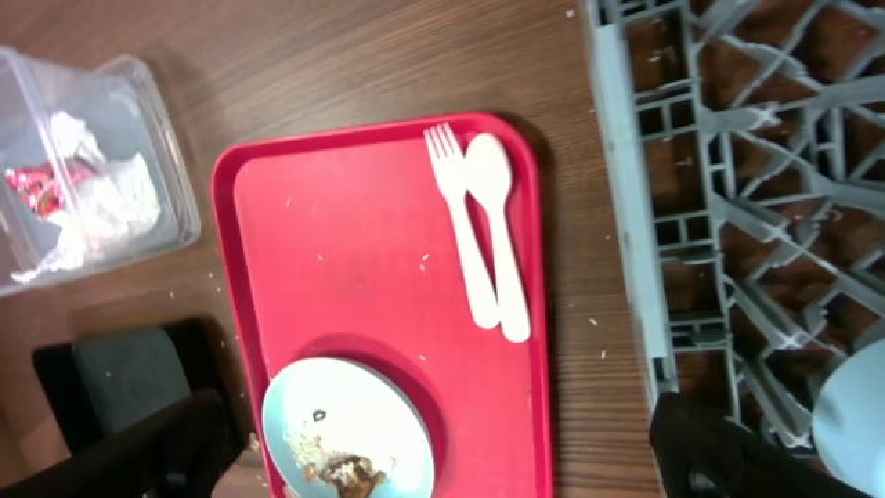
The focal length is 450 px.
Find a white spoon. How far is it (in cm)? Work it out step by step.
Pixel: (490, 177)
Opposite edges: (483, 133), (509, 339)
Apparent span = sqrt((509 - 483)**2 + (339 - 133)**2) = 208 px
True span ~ 15.6 cm
Depth = focal length * true span / apparent span = 450 * 15.6 / 208 = 33.8 cm
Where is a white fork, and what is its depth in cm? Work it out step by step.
Pixel: (444, 150)
Opposite edges: (438, 126), (492, 327)
Apparent span = sqrt((492 - 438)**2 + (327 - 126)**2) = 208 px
True span ~ 15.8 cm
Depth = focal length * true span / apparent span = 450 * 15.8 / 208 = 34.2 cm
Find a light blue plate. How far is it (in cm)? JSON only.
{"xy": [333, 400], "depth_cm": 42.2}
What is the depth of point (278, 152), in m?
0.388
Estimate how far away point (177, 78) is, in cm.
41.9
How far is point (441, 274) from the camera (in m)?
0.362
